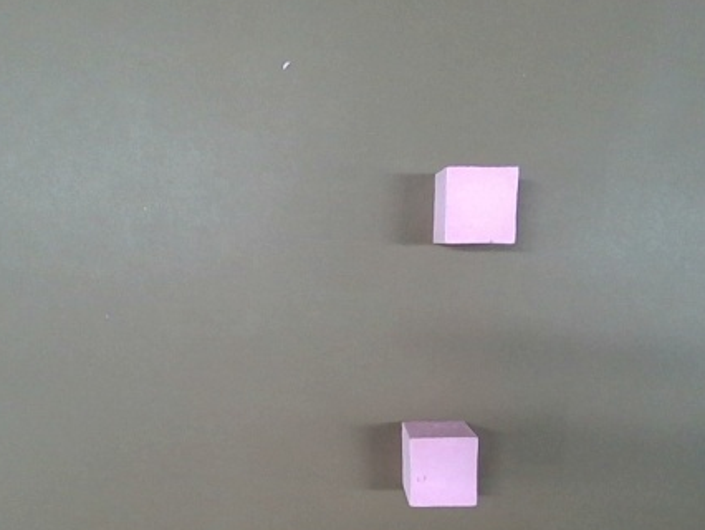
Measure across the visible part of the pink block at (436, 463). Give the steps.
True size ≈ 6.4 cm
Edge pixels: (402, 463), (475, 463)
Apparent size = 475 − 402 = 73 px
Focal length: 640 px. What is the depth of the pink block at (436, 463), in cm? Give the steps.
Depth = focal length × true size ÷ apparent size = 640 × 6.4 ÷ 73 = 56.1 cm
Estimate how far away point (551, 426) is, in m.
0.619
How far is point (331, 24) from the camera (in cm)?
56.7
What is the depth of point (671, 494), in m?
0.629
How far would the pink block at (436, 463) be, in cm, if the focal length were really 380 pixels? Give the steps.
Depth = focal length × true size ÷ apparent size = 380 × 6.4 ÷ 73 = 33.3 cm
